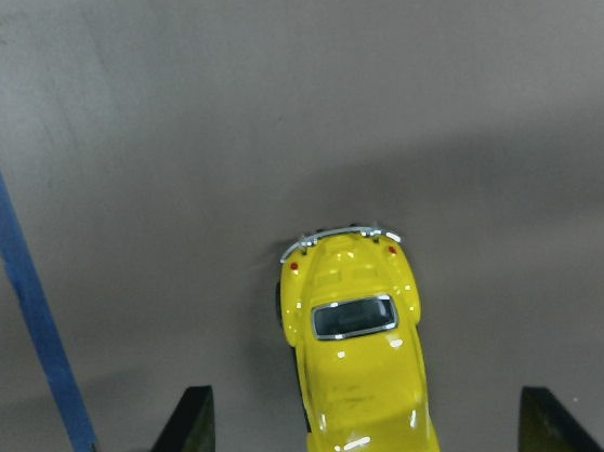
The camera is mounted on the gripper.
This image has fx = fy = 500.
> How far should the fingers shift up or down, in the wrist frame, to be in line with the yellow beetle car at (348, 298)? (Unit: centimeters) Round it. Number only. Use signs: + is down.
-3
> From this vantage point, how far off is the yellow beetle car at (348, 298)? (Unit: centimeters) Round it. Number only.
15
